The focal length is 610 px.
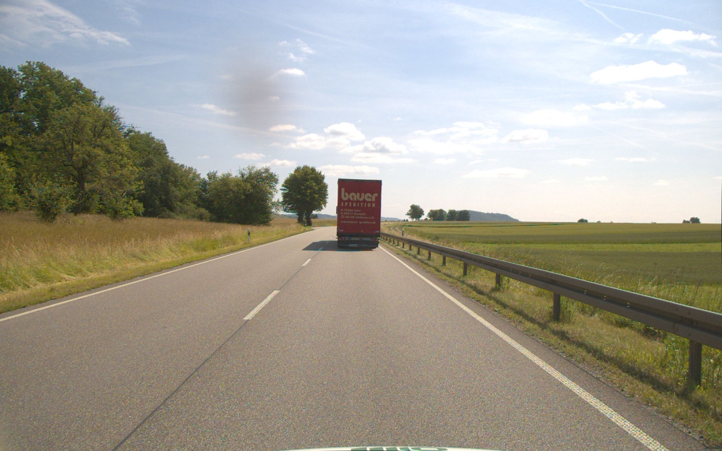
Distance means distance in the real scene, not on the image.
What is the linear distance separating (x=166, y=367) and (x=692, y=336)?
529 centimetres

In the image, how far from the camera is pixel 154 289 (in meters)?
13.6

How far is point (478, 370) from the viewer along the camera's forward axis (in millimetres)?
6426

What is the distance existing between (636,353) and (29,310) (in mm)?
9641

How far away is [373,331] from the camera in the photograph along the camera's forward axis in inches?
343

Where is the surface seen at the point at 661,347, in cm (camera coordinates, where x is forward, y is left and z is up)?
(694, -337, -136)

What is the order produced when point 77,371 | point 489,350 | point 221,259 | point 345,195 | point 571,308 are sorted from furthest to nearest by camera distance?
point 345,195 → point 221,259 → point 571,308 → point 489,350 → point 77,371

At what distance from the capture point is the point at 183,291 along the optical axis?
13324 millimetres

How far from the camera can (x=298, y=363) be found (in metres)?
6.64

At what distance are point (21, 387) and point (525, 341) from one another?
19.2 ft

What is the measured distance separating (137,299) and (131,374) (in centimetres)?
629

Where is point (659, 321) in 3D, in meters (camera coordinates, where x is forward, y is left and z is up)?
(6.39, -3.08, -1.00)

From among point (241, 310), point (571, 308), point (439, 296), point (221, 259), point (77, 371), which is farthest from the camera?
point (221, 259)

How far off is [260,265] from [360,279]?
18.8ft

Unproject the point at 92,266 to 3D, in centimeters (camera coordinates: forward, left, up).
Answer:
(1918, 866, -135)

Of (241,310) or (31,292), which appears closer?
(241,310)

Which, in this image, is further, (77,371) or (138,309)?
(138,309)

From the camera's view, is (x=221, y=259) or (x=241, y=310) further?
(x=221, y=259)

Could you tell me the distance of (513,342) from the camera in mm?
7935

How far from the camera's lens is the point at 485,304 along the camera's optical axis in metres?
11.8

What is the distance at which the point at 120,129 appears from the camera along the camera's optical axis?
195 feet

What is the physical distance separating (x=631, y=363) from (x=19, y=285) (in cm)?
1359

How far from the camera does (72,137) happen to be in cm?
5599
